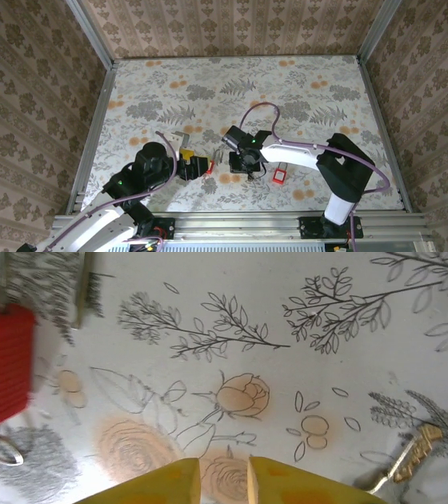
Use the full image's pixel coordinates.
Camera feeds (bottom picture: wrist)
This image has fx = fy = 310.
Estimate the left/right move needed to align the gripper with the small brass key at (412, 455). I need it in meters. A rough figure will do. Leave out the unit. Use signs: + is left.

-0.06

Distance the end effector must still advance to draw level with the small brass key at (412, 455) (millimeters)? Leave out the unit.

6

